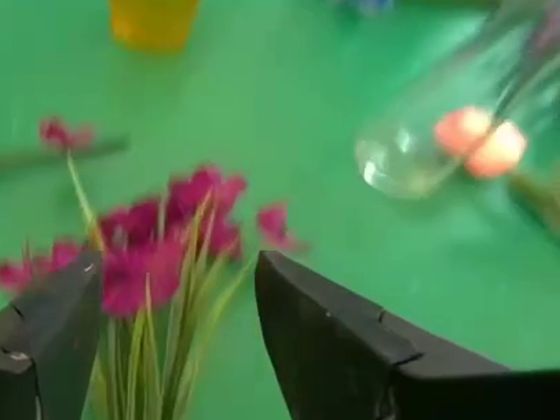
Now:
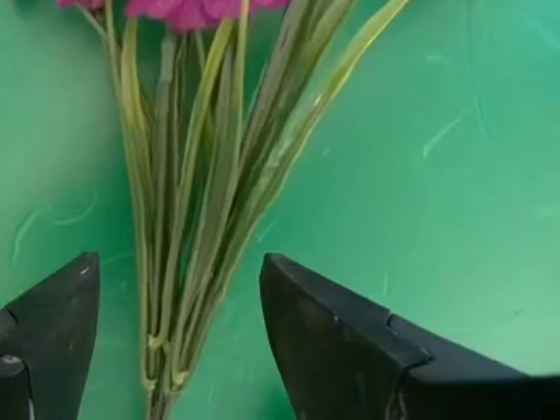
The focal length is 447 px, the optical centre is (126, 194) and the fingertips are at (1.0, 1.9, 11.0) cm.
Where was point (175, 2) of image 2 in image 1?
[113, 298]
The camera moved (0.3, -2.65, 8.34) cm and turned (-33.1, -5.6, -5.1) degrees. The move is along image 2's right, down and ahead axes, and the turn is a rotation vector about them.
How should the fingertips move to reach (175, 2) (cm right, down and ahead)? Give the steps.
Same point in image 1: (113, 298)
Lens distortion: small, but the parallax is too slight for a reliable depth
Depth by eye ≈ 12.6 cm
Right of the camera = (x - centre x) * depth / focal length = (175 - 126) * 12.6 / 447 = 1.4 cm
Down from the camera = (y - centre y) * depth / focal length = (2 - 194) * 12.6 / 447 = -5.4 cm
From the fingertips = (right, down, depth) - fingertips = (1.4, -5.4, 12.6) - (1.0, 1.9, 11.0) = (0.4, -7.3, 1.6) cm
Is that point where the fingertips would close? no
